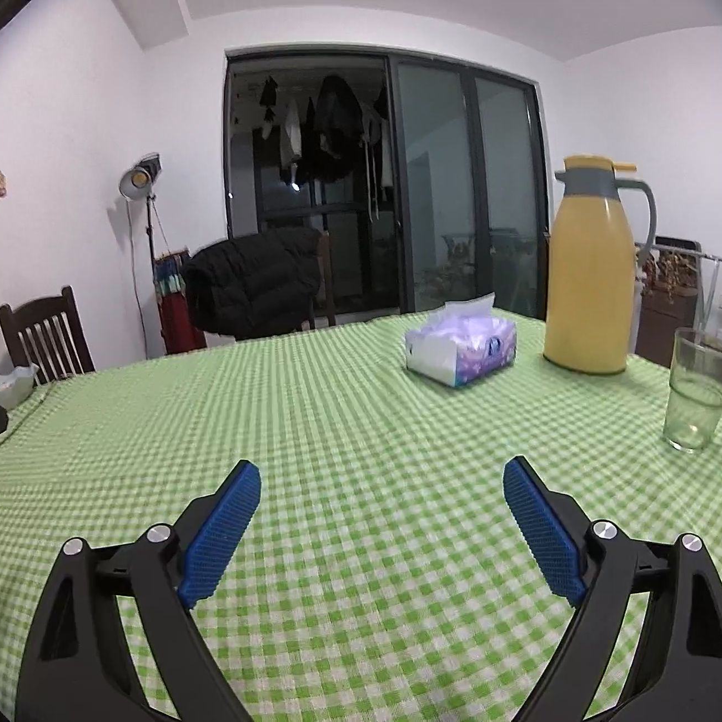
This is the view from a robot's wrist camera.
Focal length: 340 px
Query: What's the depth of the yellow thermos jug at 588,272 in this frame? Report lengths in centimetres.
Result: About 38.2 cm.
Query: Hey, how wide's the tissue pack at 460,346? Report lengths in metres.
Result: About 0.101 m.
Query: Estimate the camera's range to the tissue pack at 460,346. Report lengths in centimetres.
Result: About 39.1 cm.
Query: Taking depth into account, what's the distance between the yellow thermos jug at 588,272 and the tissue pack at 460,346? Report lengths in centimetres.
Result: About 20.9 cm.
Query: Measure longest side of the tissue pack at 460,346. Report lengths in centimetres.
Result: About 15.7 cm.
